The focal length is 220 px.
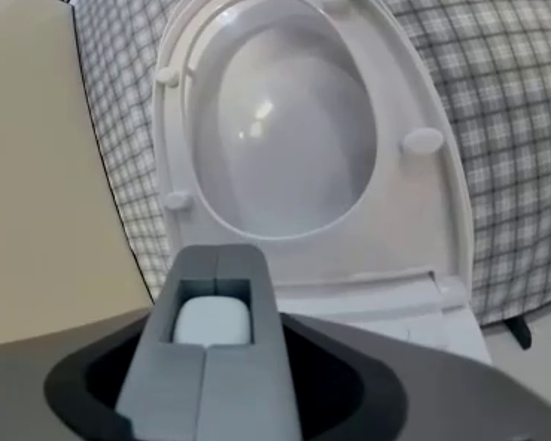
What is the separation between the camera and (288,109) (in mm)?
288

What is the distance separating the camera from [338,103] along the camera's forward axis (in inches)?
10.48

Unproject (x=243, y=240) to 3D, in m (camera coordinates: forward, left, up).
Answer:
(0.270, 0.038, -0.025)

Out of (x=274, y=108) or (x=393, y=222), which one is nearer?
(x=393, y=222)

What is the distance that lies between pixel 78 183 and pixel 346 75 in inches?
39.08

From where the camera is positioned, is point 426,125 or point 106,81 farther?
point 106,81

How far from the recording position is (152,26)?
1.593 feet

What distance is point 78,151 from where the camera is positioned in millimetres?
691

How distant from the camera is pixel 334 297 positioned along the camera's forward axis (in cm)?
26.0

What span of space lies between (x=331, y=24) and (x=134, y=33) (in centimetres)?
74.6

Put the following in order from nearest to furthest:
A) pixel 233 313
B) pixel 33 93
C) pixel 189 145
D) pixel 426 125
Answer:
pixel 233 313
pixel 426 125
pixel 189 145
pixel 33 93

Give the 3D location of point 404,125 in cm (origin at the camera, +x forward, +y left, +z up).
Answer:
(20.6, -13.1, 8.9)

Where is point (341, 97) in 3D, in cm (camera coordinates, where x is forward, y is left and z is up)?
(26.2, -8.8, 15.0)

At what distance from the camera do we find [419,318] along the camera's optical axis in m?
0.214

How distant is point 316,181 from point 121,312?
0.987m

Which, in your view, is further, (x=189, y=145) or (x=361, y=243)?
(x=189, y=145)

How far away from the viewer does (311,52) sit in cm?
26.0

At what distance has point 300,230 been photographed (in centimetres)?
31.2

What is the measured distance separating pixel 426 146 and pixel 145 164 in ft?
2.572

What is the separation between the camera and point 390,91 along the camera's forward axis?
0.203 meters

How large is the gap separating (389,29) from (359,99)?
8.6 cm

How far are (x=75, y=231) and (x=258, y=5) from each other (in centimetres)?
94.3

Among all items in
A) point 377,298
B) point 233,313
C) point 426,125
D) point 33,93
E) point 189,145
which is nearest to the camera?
point 233,313
